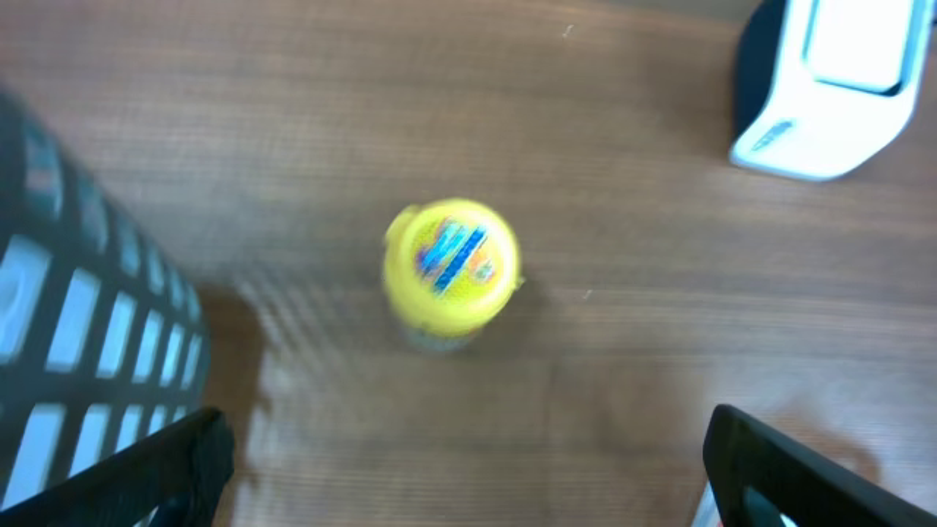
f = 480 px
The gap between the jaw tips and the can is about 10.0 cm.
